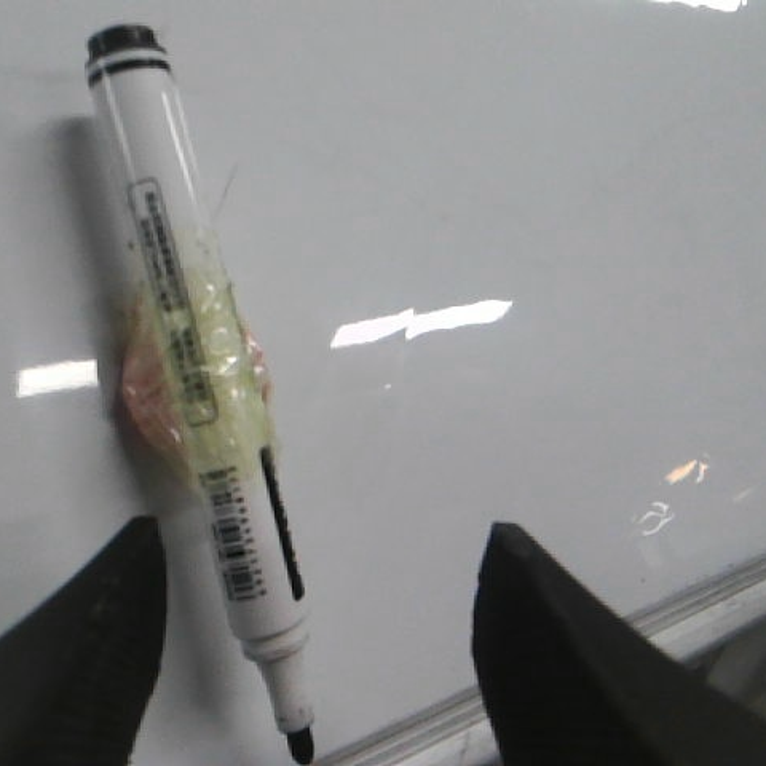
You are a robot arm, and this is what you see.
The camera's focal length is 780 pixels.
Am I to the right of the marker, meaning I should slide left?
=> Yes.
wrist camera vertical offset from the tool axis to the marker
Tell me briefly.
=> Just 0.011 m up.
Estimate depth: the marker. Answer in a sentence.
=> It's 0.141 m away.
